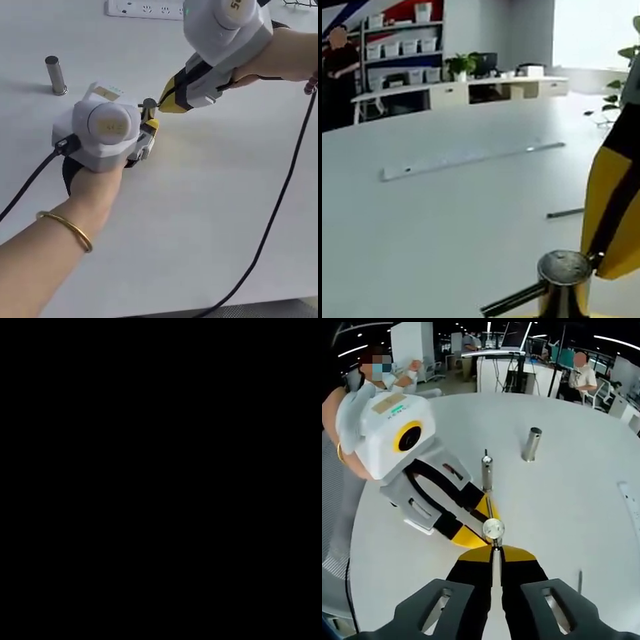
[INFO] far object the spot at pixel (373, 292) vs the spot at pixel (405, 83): The spot at pixel (405, 83).
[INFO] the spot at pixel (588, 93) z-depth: 3.63 m.
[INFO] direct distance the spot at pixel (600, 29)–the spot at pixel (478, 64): 1.74 m.
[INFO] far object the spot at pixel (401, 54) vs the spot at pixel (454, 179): The spot at pixel (401, 54).
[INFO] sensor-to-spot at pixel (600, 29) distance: 3.25 m.
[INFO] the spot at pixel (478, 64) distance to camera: 3.81 m.
